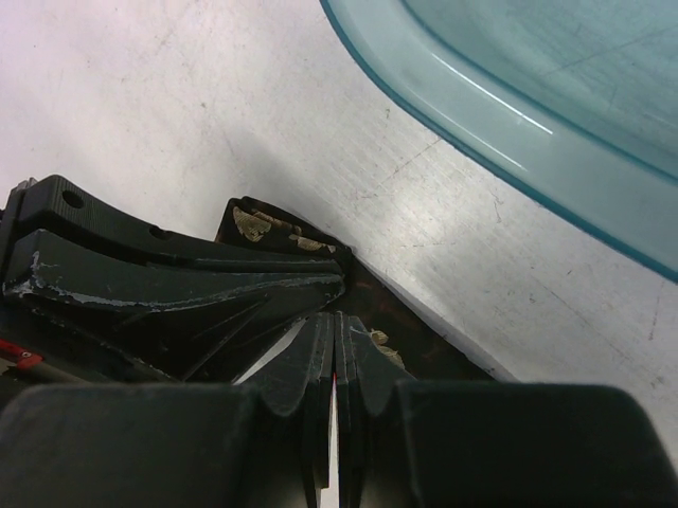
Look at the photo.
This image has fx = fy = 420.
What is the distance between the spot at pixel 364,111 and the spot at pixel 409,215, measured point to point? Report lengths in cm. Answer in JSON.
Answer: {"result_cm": 5.0}
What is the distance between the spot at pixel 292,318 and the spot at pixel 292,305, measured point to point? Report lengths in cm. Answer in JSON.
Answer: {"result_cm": 1.0}
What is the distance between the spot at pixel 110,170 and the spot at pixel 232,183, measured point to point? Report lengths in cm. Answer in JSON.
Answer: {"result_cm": 11.7}
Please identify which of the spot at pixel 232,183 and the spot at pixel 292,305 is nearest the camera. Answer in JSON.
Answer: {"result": "spot at pixel 292,305"}
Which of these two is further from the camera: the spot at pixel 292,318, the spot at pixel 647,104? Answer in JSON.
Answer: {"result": "spot at pixel 292,318"}
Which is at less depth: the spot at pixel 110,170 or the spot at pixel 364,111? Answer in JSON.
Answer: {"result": "spot at pixel 364,111"}
